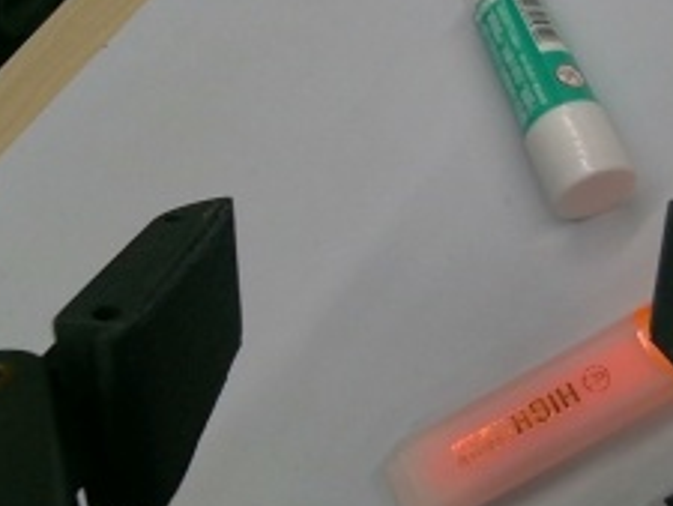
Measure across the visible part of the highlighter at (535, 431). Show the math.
Real span ≈ 2.5 cm
Opposite edges: (508, 381), (554, 465)
Span in pixels = √((554 - 508)² + (465 - 381)²) = 96 px
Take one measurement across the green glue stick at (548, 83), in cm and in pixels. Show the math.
Real span ≈ 2.2 cm
Opposite edges: (513, 101), (577, 69)
Span in pixels = √((577 - 513)² + (101 - 69)²) = 72 px
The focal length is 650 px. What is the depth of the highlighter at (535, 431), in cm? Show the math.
Distance from the camera = focal length × real span / span in pixels = 650 × 2.5 / 96 = 16.9 cm
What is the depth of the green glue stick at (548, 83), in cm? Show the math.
Distance from the camera = focal length × real span / span in pixels = 650 × 2.2 / 72 = 19.9 cm
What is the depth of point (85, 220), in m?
0.279
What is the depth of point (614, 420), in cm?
16.9
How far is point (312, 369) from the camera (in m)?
0.214
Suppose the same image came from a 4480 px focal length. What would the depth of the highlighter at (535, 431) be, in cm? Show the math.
Distance from the camera = focal length × real span / span in pixels = 4480 × 2.5 / 96 = 116.7 cm
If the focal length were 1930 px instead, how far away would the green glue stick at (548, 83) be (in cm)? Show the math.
Distance from the camera = focal length × real span / span in pixels = 1930 × 2.2 / 72 = 59.0 cm
